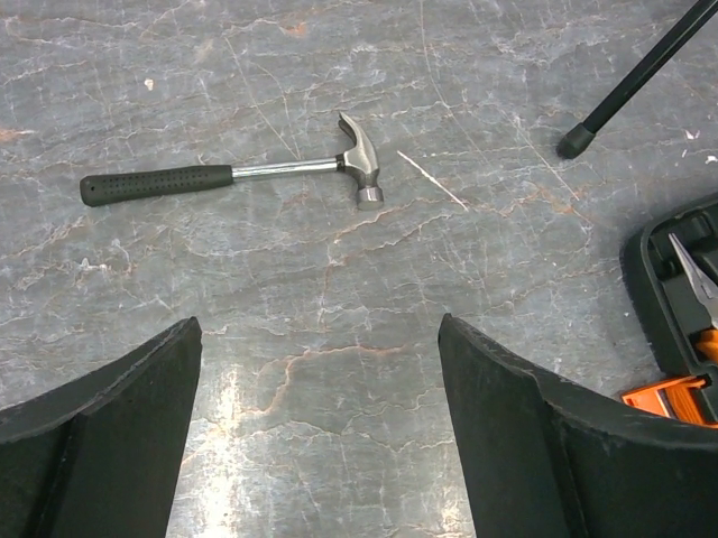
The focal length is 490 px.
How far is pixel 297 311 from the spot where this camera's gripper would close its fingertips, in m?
0.192

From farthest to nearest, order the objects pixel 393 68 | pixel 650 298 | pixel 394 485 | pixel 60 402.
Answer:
pixel 393 68, pixel 650 298, pixel 394 485, pixel 60 402

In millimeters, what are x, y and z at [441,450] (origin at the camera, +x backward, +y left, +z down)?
(-328, -55, 121)

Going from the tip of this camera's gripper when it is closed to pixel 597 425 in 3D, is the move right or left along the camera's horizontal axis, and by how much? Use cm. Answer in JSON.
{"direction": "right", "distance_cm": 4.6}

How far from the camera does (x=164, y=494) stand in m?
0.111

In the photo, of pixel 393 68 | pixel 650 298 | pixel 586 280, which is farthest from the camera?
pixel 393 68

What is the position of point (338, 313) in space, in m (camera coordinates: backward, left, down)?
(-0.341, 0.015, 0.031)

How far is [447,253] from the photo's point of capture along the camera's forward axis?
1.185 feet

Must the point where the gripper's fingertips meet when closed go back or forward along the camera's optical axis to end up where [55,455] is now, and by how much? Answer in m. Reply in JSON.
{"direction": "back", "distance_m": 0.084}

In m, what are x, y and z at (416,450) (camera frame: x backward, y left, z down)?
(-0.326, -0.038, 0.121)

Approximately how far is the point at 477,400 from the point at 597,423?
0.136ft

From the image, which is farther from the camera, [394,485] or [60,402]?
[394,485]

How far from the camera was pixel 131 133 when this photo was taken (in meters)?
0.355

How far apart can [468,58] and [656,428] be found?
388mm

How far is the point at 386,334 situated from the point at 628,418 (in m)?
0.266

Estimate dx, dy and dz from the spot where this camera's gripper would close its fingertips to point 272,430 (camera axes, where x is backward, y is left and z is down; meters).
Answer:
(-0.169, 0.046, 0.088)

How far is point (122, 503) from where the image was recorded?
0.087 m

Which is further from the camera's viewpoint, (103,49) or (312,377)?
(103,49)

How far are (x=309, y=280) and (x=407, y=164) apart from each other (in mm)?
118

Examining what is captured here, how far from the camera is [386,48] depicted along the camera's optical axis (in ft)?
1.302

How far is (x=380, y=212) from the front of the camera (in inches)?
14.28

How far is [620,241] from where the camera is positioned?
37.9 centimetres

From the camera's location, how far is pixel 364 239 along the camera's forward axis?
0.356 m

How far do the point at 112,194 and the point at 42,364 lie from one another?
4.91 inches

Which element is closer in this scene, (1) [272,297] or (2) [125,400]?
(2) [125,400]

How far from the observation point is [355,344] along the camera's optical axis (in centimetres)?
33.7

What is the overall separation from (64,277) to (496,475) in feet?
1.065
